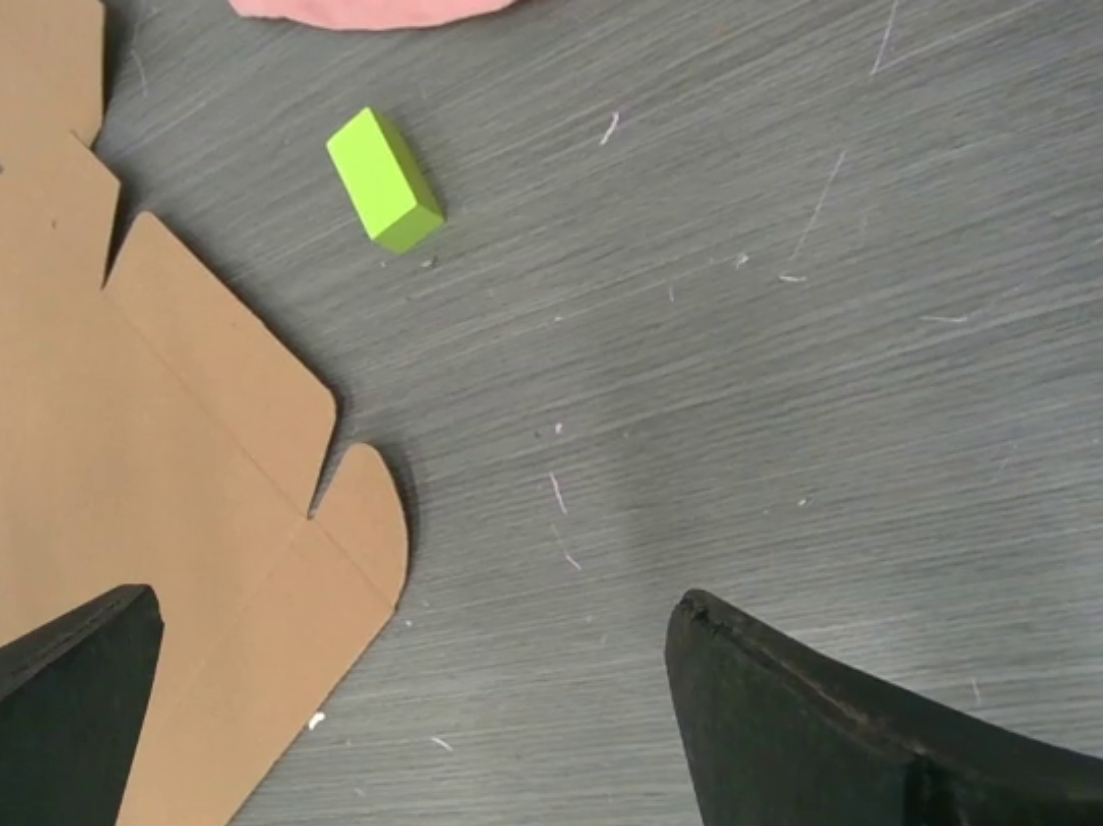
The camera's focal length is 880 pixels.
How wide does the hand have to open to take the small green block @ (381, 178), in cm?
roughly 2.9 centimetres

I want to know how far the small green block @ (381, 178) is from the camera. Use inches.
Depth: 13.7 inches.

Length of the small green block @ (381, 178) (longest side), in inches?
That's around 2.2 inches.

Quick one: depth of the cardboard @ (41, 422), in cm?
48.8 centimetres.

